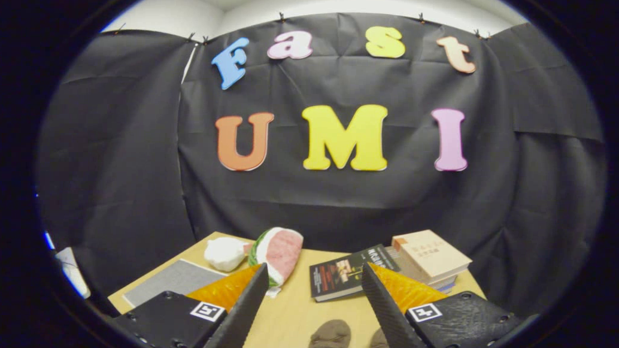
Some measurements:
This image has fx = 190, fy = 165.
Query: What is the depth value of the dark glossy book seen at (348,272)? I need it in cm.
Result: Roughly 48.0 centimetres from the viewpoint.
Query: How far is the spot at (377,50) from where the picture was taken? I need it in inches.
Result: Its depth is about 27.6 inches.
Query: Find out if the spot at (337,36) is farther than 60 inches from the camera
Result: no
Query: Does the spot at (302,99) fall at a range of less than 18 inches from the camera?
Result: no
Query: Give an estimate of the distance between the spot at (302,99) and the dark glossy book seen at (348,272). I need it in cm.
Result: ~79.0 centimetres
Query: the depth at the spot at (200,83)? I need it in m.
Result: It's about 0.920 metres away.
